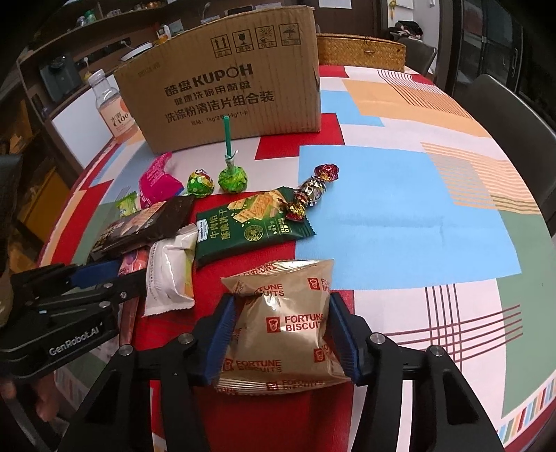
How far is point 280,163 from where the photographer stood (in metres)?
0.202

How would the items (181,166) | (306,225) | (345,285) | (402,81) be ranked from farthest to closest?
(402,81) → (181,166) → (306,225) → (345,285)

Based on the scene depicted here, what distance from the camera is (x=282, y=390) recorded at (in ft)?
0.281

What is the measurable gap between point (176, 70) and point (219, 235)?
182 millimetres

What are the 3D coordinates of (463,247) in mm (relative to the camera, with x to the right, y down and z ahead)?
(148, 6, 128)

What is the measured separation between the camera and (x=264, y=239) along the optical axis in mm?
148

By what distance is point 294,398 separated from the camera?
98 mm

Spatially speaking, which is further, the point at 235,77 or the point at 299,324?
the point at 235,77

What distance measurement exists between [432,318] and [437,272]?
35 mm

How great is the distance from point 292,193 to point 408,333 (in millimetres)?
134

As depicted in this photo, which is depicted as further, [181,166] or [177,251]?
[181,166]

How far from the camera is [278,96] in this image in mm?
183

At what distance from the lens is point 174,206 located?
16.2 centimetres

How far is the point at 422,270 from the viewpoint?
0.127 metres

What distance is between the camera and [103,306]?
0.077 meters

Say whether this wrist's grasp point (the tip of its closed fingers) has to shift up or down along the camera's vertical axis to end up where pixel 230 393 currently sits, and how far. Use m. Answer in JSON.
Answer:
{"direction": "down", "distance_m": 0.040}

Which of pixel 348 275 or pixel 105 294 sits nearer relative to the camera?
pixel 105 294

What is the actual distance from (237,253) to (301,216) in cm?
5.3

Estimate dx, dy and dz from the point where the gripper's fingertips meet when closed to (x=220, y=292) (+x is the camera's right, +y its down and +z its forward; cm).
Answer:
(-4.3, 0.0, 1.1)

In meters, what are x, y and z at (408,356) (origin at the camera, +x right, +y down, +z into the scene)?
(0.051, 0.047, 0.066)

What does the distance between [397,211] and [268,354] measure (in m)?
0.142

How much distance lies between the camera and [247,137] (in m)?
0.237

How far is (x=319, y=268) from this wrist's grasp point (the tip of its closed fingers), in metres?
0.032

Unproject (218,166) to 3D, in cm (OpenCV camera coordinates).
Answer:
(-6.8, -7.9, 21.5)

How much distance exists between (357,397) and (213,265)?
5.18 inches

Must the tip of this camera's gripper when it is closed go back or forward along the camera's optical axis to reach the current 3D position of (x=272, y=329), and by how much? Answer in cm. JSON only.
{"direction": "back", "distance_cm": 4.0}

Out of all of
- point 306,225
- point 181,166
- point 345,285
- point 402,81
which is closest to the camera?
point 345,285
